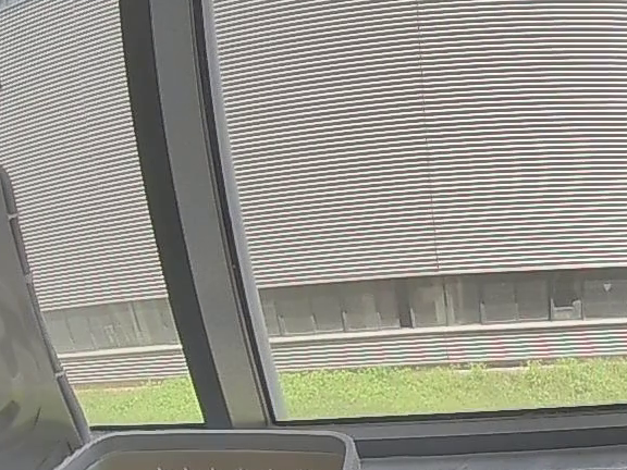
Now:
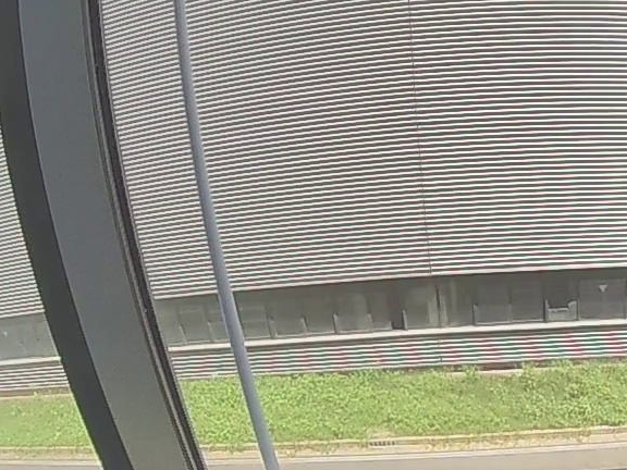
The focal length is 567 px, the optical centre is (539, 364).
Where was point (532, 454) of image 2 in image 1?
[543, 388]
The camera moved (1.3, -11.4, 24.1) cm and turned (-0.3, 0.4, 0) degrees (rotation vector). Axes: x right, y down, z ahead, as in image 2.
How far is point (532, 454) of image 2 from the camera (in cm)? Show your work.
Same point in image 1: (543, 388)
Lens distortion: small
Corrected for the turn = (543, 388) rotated by (0.3, -0.4, 0) degrees = (539, 385)
Disparity in y = 385 − 454 = -69 px
Pixels from centre = 385 − 364 = 21 px
Depth = (focal length × move down − pixels from centre × move ahead) / disparity = (567 × (-11.4) − 21 × 24.1) / (-69) = (-6463.8 − 506.1) / (-69) = -6969.9 / (-69) = 101.0 cm
